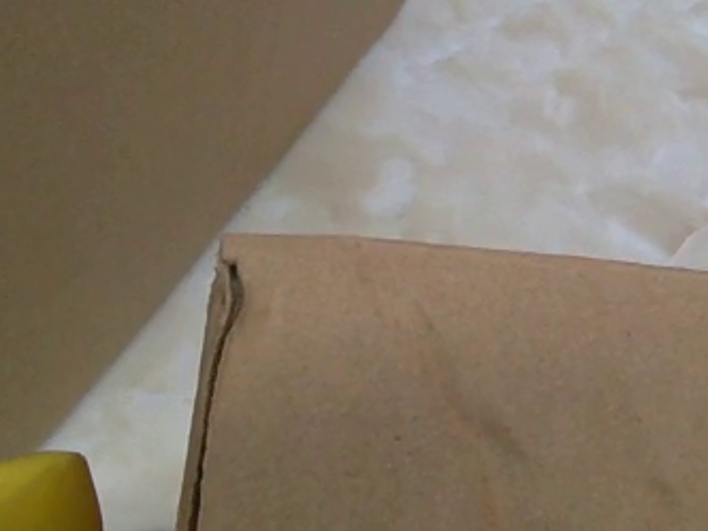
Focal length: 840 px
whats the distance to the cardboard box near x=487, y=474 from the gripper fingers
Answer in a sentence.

Measured at the fingertips, my distance to the cardboard box near x=487, y=474 is 5 mm.

